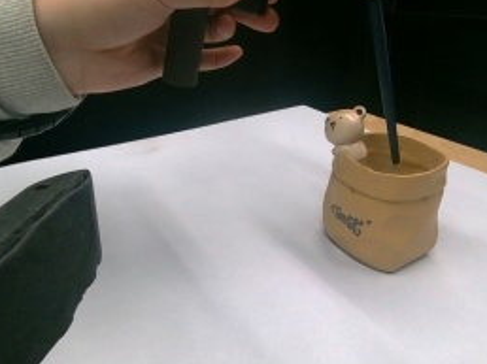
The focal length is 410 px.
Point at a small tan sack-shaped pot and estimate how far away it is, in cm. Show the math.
Location: (384, 195)
Edge pixels: (325, 193), (437, 210)
Span in the image = sqrt((437 - 325)**2 + (210 - 193)**2) = 113 px
True span ~ 7.8 cm
Distance = focal length * true span / span in the image = 410 * 7.8 / 113 = 28.3 cm
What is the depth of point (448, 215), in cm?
35.3
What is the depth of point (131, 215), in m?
0.36
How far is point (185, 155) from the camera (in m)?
0.49
